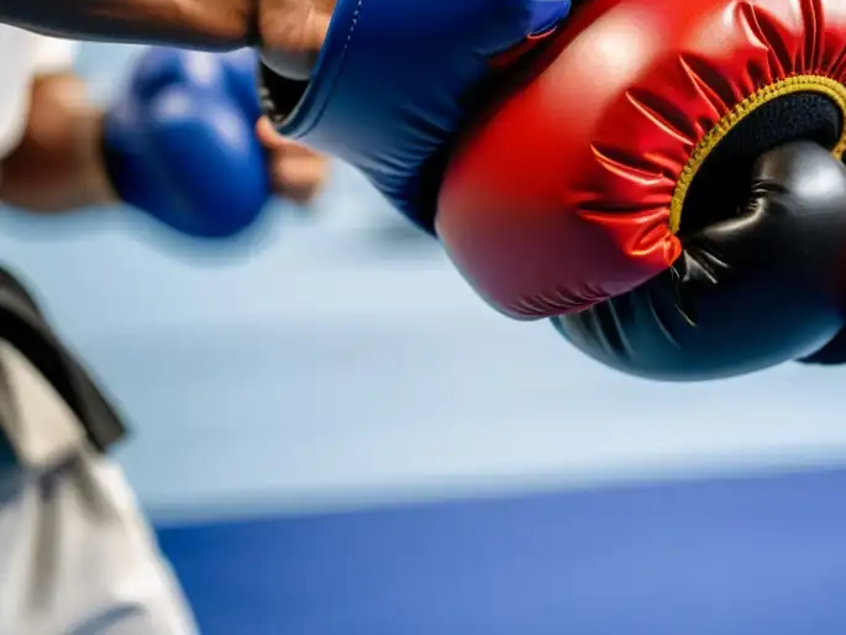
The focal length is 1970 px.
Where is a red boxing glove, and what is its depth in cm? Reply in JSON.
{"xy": [661, 124], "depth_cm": 72.5}
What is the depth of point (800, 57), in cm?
75.3
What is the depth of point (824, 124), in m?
0.795
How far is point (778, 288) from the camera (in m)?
0.754
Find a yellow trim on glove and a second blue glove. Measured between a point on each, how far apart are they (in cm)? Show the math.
Yellow trim on glove: at (746, 110), depth: about 74.3 cm
Second blue glove: at (189, 142), depth: about 114.3 cm
Difference in the image plane: about 30.1 cm
Depth difference = 114.3 - 74.3 = 40.0 cm
Distance = sqrt(difference in the image plane^2 + depth difference^2) = sqrt(30.1^2 + 40.0^2) = 50.1 cm
